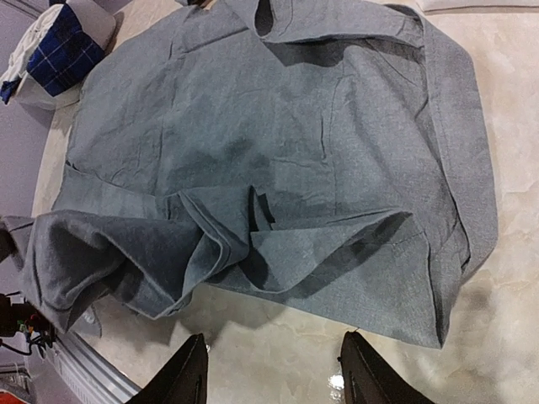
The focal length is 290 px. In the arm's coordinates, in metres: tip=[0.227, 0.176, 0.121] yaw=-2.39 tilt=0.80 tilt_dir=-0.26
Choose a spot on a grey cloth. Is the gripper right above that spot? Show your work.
Grey cloth: at (285, 151)
Where the gripper would land: (342, 309)
Offset right in the image ~ -0.042 m
Offset up in the image ~ 0.119 m
Image right, in the arm's axes = (cos(yaw), sin(yaw)) = (cos(-2.39), sin(-2.39)) = (-0.731, -0.683)
Image up, in the arm's axes = (-sin(yaw), cos(yaw)) = (0.683, -0.731)
Move = offset right * image right + offset up * image up = -0.042 * (-0.731, -0.683) + 0.119 * (0.683, -0.731) = (0.112, -0.058) m
Target = tip + move = (0.227, 0.176) + (0.112, -0.058) = (0.339, 0.118) m
Length of the move = sqrt(0.112**2 + (-0.058)**2) = 0.126 m
Lined up (within 0.02 m)? 0.126 >= 0.02, so no
